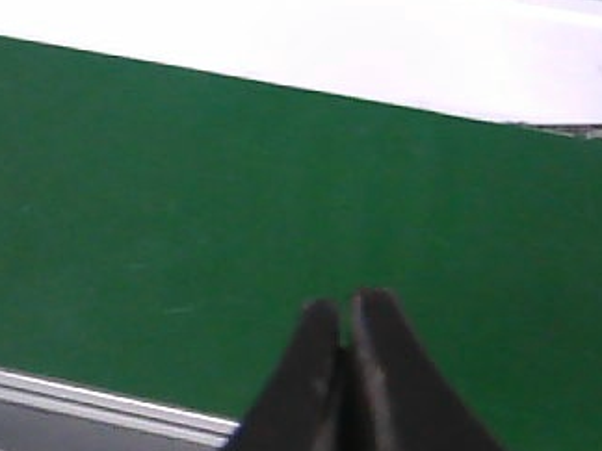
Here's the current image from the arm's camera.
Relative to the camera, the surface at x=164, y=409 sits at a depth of 0.308 meters.
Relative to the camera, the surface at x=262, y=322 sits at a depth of 0.325 meters.
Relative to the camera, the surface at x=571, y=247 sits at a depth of 0.341 meters.
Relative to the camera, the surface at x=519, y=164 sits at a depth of 0.364 meters.
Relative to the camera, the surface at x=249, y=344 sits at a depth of 0.320 meters.
